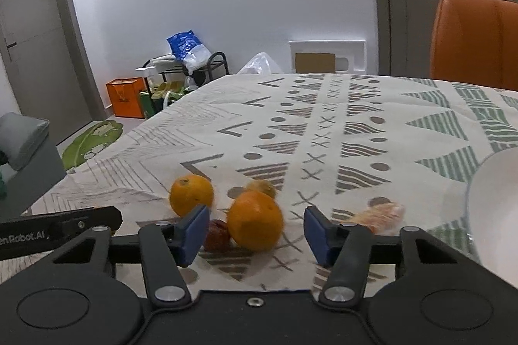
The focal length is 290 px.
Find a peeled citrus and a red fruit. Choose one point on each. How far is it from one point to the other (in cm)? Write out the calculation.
Peeled citrus: at (377, 215), depth: about 18.7 cm
Red fruit: at (217, 234), depth: about 19.7 cm
Difference in the image plane: about 11.4 cm
Depth difference = 19.7 - 18.7 = 1.0 cm
Total distance = sqrt(difference in the image plane^2 + depth difference^2) = sqrt(11.4^2 + 1.0^2) = 11.4 cm
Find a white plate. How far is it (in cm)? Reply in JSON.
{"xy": [499, 192], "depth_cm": 16.4}
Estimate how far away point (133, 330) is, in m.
0.043
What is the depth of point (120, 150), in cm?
36.6
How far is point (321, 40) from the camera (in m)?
1.597
